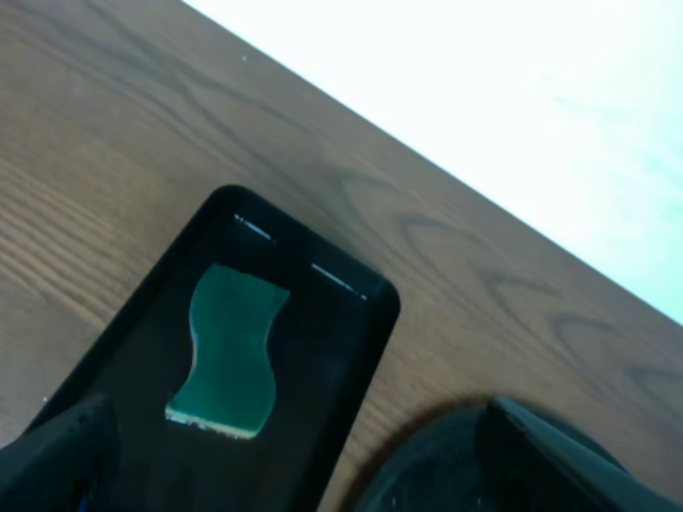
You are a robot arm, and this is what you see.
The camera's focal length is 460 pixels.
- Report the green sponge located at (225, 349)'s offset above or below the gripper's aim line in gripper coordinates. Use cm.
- Down by 14.0 cm
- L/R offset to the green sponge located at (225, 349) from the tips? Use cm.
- Left by 5.4 cm
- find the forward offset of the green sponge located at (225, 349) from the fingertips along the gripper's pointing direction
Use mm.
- Approximately 207 mm
